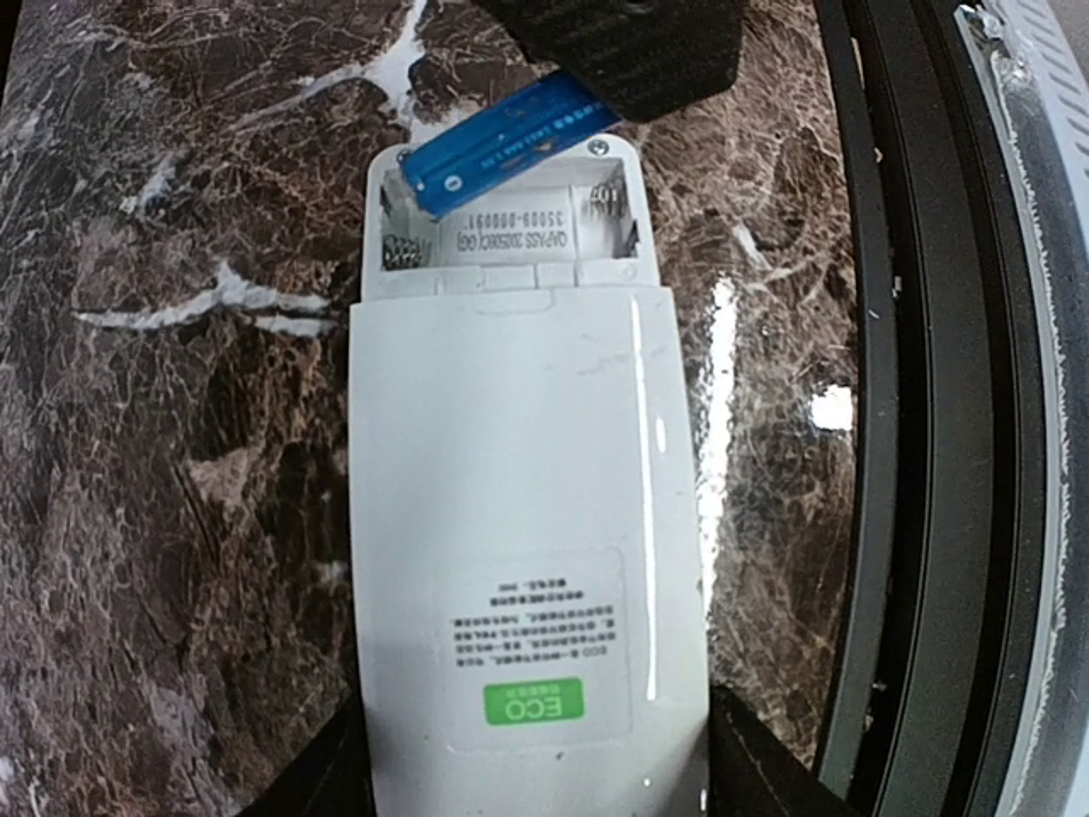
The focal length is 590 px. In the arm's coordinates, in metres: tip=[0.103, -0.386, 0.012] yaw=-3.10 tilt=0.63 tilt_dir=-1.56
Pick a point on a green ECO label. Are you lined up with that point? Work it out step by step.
Green ECO label: pixel (535, 702)
Going straight down, the gripper lands at: (544, 719)
Gap right in the image ≈ -0.002 m
Gap up in the image ≈ 0.007 m
Image right, in the arm's axes = (cos(yaw), sin(yaw)) = (cos(-3.10), sin(-3.10)) = (-0.999, -0.042)
Image up, in the arm's axes = (-sin(yaw), cos(yaw)) = (0.042, -0.999)
Move = gap right · image right + gap up · image up = -0.002 · (-0.999, -0.042) + 0.007 · (0.042, -0.999) = (0.002, -0.007) m
New position = tip + move = (0.103, -0.386) + (0.002, -0.007) = (0.105, -0.393) m
Distance to move = √(0.002² + (-0.007)²) = 0.007 m
Lined up (within 0.02 m)? 0.007 < 0.02, so yes
